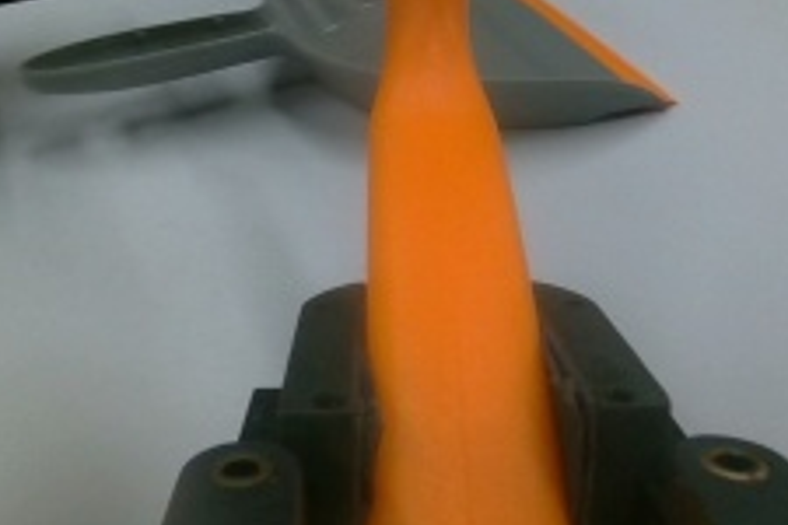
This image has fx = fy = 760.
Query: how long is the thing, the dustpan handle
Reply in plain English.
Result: About 10.0 centimetres.
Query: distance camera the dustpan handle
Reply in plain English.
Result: The dustpan handle sits about 30.7 centimetres away.
